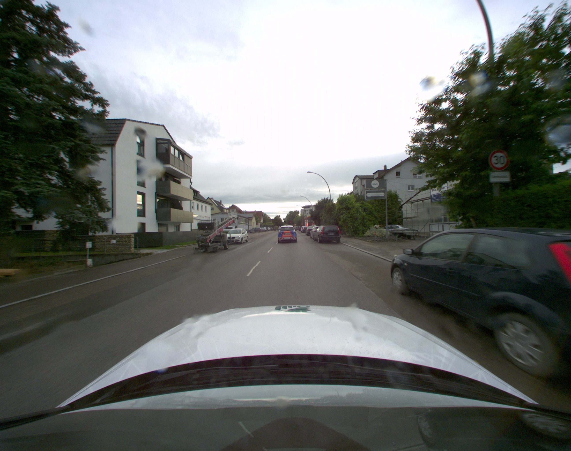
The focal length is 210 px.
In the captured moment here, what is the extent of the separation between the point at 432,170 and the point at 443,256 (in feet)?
14.8

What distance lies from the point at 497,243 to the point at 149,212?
2439 centimetres

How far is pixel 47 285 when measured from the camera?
6.33 m

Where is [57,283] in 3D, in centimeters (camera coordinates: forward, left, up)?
(650, 707, -179)

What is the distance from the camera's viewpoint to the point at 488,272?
2561mm

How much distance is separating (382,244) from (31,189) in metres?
16.5

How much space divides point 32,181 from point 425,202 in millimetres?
31410

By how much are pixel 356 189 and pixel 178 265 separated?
4597 centimetres

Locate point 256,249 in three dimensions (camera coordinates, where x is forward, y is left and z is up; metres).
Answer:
(14.63, 2.29, -1.69)

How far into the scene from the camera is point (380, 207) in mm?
32582

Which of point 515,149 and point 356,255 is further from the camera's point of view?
point 356,255

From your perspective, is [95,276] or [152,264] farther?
[152,264]

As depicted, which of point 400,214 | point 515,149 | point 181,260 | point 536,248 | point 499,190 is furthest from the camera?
point 400,214

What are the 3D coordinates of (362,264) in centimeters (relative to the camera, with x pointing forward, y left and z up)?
(783, -267, -147)

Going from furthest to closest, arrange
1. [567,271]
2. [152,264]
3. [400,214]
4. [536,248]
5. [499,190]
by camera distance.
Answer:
[400,214] → [152,264] → [499,190] → [536,248] → [567,271]

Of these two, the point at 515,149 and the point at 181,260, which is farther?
the point at 181,260

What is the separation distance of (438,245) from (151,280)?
7.53 meters

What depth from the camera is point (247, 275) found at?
6.65 metres

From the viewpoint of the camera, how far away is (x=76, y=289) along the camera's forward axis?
19.8 feet

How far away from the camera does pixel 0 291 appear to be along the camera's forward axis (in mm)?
5769

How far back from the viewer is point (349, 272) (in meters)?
6.75

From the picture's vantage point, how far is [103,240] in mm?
13344

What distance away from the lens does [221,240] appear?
1499 cm
